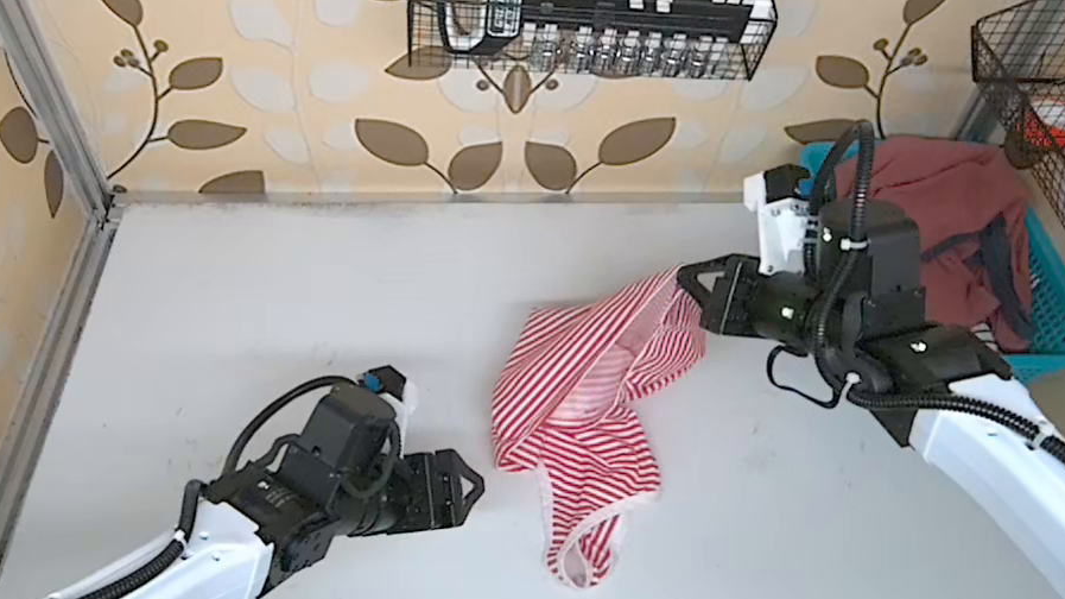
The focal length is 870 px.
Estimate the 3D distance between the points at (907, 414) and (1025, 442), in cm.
6.9
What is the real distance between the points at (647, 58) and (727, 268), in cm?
28.8
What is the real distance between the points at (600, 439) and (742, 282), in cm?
29.8
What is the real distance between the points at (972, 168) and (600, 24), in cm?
56.5
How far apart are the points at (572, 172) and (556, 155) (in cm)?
4.7
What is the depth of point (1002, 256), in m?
1.058
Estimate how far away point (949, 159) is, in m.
1.100
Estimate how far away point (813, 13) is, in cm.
104.3
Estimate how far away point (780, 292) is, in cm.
70.3
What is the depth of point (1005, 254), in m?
1.055
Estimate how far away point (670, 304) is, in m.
0.814
